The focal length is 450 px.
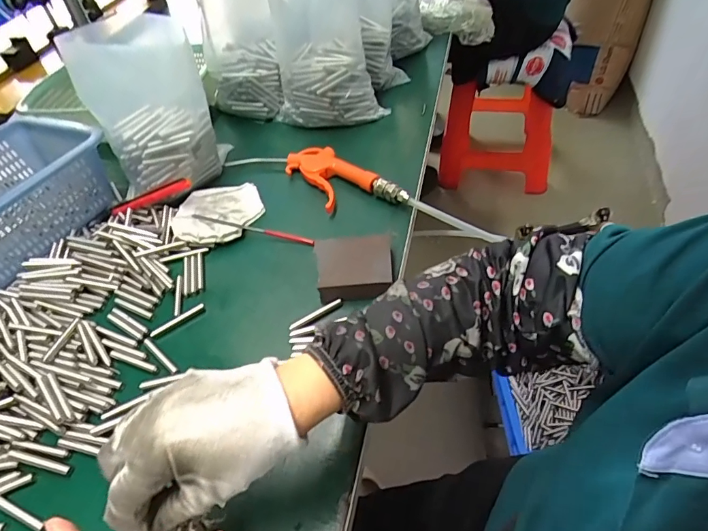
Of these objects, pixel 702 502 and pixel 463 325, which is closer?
pixel 702 502

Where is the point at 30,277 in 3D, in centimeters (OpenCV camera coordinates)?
(-37.3, 1.4, 52.0)

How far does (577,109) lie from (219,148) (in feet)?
6.852

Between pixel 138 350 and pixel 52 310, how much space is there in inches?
5.15

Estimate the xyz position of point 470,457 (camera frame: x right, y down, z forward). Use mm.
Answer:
(268, 442, 1033)

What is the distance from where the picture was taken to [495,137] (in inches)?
86.47

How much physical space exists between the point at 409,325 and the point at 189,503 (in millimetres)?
166

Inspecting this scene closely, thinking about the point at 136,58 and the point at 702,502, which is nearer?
the point at 702,502

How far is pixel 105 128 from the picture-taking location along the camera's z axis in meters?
0.576

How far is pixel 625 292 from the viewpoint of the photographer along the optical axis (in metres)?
0.249

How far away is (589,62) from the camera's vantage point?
2.017 meters

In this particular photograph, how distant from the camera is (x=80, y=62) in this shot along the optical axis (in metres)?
0.529

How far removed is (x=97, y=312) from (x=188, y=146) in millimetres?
230

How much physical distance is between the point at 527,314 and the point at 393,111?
0.512 m

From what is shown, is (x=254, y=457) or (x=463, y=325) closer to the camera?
(x=254, y=457)

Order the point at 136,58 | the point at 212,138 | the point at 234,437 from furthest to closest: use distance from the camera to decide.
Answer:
the point at 212,138 > the point at 136,58 > the point at 234,437

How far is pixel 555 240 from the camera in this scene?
0.316 meters

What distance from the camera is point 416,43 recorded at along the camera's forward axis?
85.3 cm

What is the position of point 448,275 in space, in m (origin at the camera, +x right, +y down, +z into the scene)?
(0.067, 0.007, 0.319)

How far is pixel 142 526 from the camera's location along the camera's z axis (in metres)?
0.252

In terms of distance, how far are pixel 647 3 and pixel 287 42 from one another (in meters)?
2.114

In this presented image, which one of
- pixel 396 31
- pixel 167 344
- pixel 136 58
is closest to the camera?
pixel 167 344

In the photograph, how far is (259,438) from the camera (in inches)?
9.85
